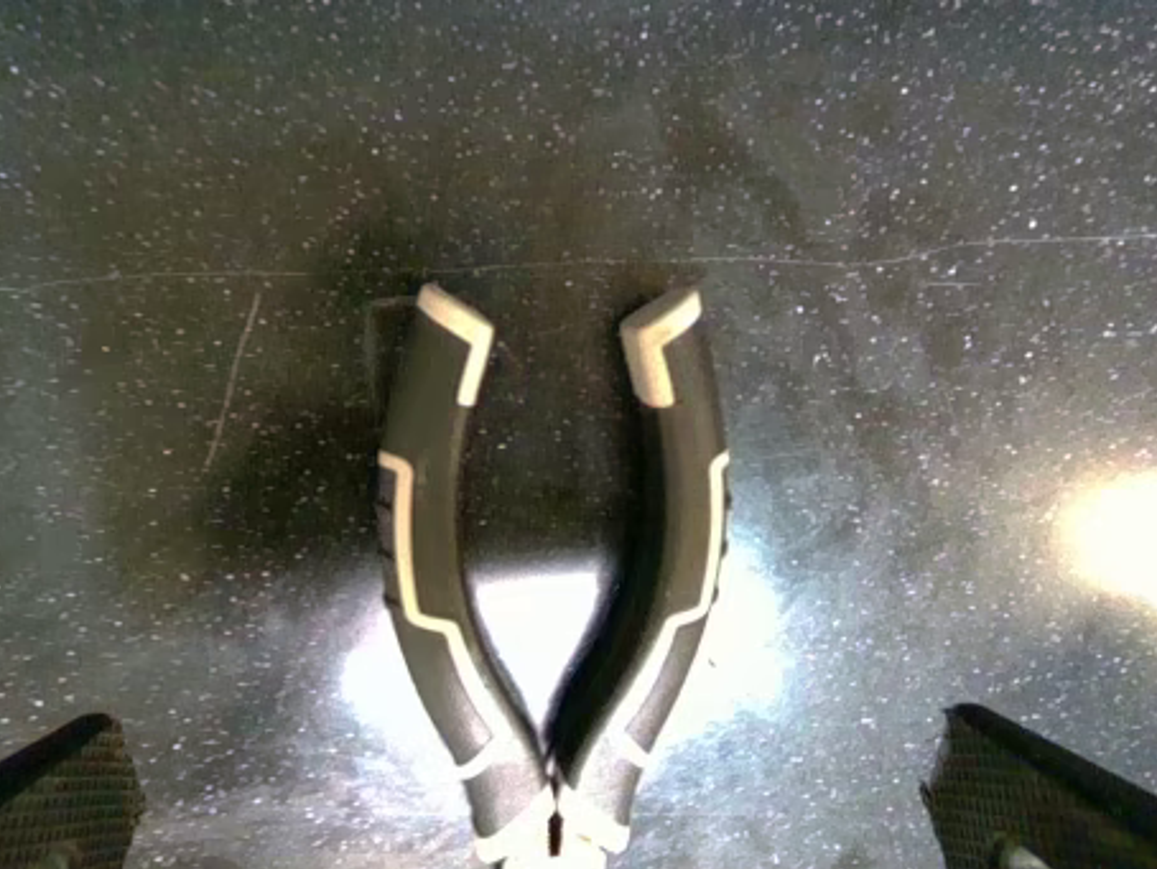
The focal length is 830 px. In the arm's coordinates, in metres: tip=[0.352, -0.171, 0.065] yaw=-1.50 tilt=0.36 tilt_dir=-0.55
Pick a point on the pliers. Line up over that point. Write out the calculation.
Pliers: pixel (444, 628)
Going straight down, the gripper lands at: (482, 645)
Error right in the image ~ -0.006 m
Error up in the image ~ 0.003 m
Image right, in the arm's axes = (cos(yaw), sin(yaw)) = (cos(-1.50), sin(-1.50)) = (0.071, -0.997)
Image up, in the arm's axes = (-sin(yaw), cos(yaw)) = (0.997, 0.071)
Move = error right * image right + error up * image up = -0.006 * (0.071, -0.997) + 0.003 * (0.997, 0.071) = (0.003, 0.006) m
New position = tip + move = (0.352, -0.171) + (0.003, 0.006) = (0.355, -0.165) m
Length of the move = sqrt(0.003**2 + 0.006**2) = 0.007 m
Lined up to begin with (within 0.02 m)? 0.007 < 0.02, so yes
